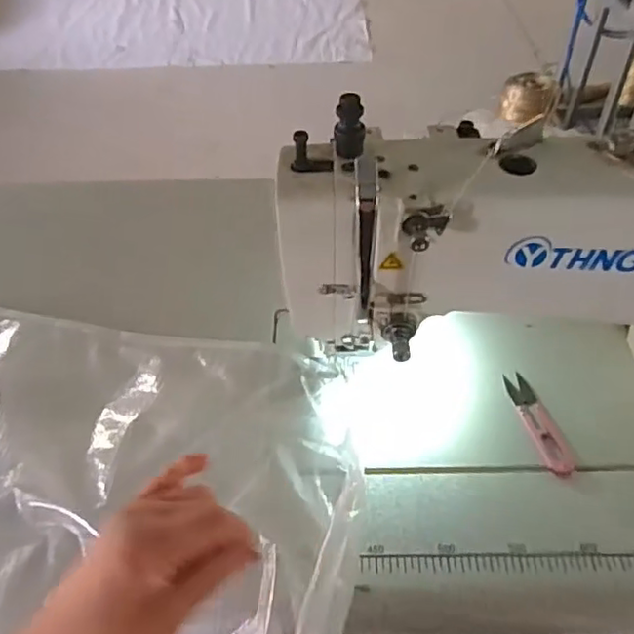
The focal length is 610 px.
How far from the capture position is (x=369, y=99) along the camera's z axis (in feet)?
6.938

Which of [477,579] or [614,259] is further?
[477,579]

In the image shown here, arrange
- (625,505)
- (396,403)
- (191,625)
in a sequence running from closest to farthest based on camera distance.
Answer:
(191,625) → (625,505) → (396,403)

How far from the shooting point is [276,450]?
0.478m

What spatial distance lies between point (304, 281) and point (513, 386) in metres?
0.235

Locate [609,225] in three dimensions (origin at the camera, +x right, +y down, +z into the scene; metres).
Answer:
(0.176, -0.055, 0.367)

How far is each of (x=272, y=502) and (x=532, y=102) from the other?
67.94 inches

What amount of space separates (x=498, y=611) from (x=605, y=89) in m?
1.775

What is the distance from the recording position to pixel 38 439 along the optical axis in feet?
1.507

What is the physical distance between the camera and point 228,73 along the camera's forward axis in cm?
225.5

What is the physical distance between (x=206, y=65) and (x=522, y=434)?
2.187 metres

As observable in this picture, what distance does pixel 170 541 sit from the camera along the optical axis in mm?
302

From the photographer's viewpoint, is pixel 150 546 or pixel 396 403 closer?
pixel 150 546

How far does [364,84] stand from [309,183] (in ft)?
6.103

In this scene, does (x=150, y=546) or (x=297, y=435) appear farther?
(x=297, y=435)

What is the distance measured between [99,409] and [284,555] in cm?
19.1

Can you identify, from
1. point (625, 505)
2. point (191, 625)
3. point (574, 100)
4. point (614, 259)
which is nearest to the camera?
point (614, 259)

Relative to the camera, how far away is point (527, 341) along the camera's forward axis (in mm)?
564

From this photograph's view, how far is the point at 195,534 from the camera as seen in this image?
30.9cm

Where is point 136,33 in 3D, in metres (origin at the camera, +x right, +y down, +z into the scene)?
(-0.774, -1.212, 2.604)

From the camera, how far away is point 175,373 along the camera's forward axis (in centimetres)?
51.9

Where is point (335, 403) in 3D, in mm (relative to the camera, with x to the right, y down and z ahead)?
(15, 73, 518)

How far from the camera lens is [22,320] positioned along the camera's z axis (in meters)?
0.571
